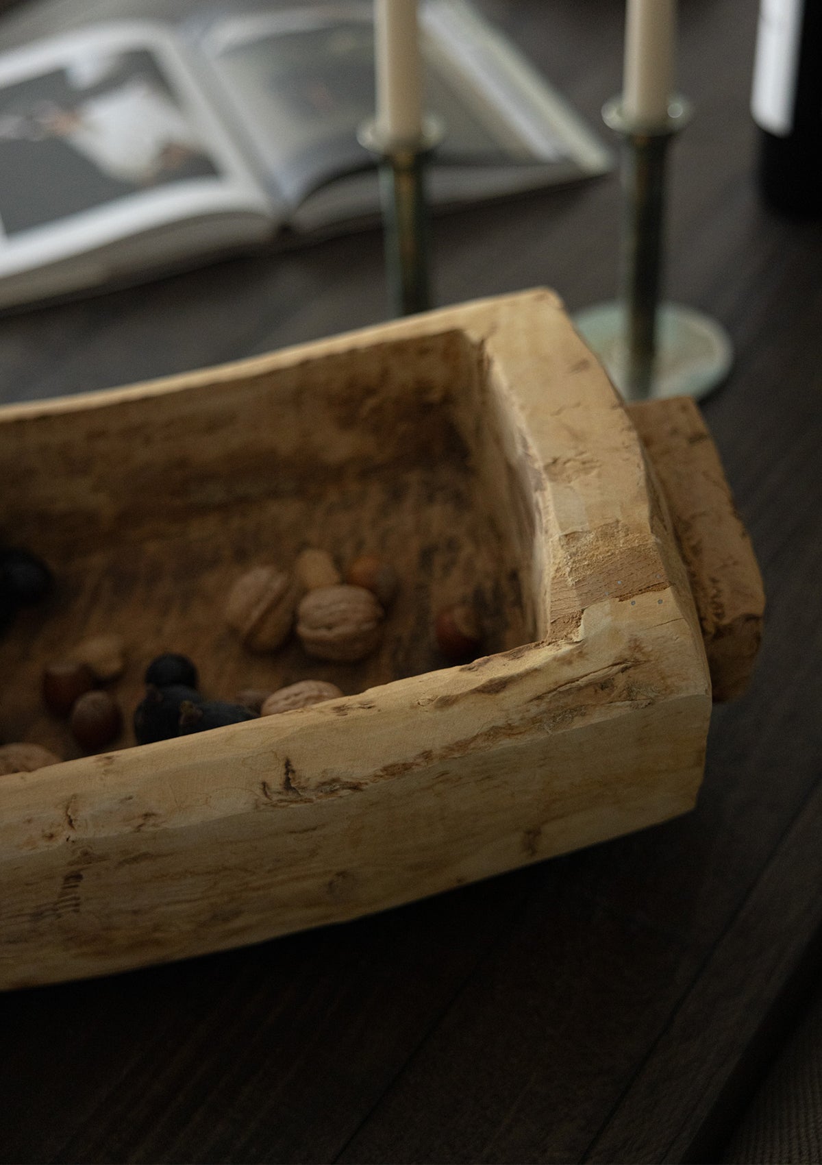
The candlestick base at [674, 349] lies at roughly 841 mm from the camera.
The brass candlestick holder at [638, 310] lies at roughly 816 mm from the camera.
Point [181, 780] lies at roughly 535 mm from the camera.
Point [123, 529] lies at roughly 696 mm from the camera.
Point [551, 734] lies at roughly 541 mm from the camera.
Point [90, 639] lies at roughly 672 mm from the camera.
